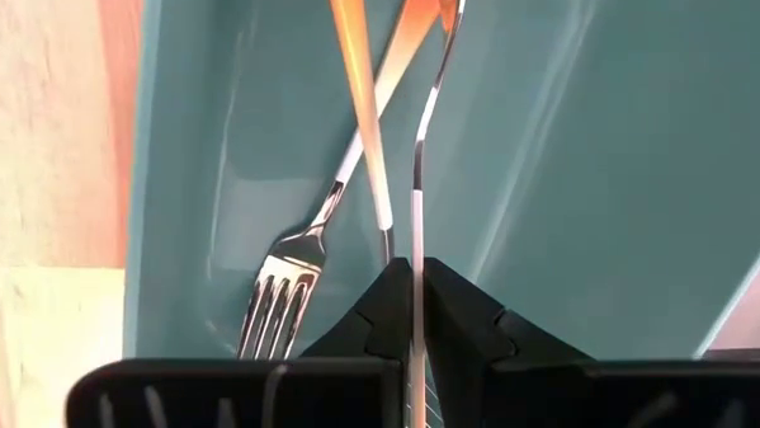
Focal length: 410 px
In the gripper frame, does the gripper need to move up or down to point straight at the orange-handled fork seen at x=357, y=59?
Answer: up
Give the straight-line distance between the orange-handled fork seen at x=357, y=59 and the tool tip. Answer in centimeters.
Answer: 5.9
